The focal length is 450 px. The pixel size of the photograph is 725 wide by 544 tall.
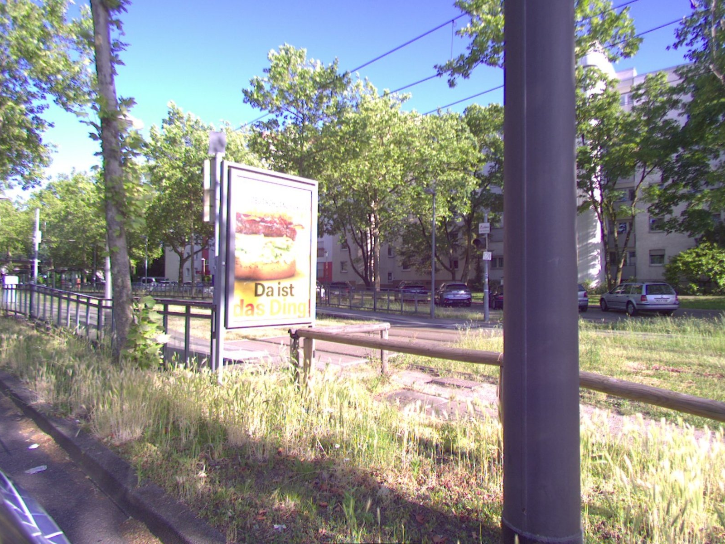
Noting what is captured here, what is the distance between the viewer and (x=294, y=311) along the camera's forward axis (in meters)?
6.04

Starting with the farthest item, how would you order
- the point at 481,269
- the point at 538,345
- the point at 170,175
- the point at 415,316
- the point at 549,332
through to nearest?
the point at 481,269 → the point at 170,175 → the point at 415,316 → the point at 549,332 → the point at 538,345

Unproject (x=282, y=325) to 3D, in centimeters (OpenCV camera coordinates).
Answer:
(-104, 67, 589)

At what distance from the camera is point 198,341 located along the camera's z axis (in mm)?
10280

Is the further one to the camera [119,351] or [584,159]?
[119,351]

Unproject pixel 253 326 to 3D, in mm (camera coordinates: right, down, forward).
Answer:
(-1339, 645, 5591)

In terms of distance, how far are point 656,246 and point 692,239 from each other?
2.52 m

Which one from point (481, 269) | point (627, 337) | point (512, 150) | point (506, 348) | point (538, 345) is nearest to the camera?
point (512, 150)

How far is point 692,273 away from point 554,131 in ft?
139

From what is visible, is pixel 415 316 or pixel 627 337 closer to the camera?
pixel 627 337

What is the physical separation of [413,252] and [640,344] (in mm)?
35460

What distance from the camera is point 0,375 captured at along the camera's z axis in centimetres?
649

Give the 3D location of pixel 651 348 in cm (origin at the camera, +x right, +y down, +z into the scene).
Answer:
(588, 151, 904)

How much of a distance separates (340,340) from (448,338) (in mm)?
2671

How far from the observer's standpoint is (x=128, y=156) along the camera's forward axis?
5.60 meters

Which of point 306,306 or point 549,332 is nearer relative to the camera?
point 306,306

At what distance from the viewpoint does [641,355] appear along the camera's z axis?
26.2 feet

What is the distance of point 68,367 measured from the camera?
245 inches

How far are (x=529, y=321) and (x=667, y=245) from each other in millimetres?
30197

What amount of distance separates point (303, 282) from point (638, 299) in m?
18.1

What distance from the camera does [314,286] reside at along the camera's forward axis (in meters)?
6.22

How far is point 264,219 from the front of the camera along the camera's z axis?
18.5ft

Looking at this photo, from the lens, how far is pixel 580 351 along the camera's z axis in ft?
25.2
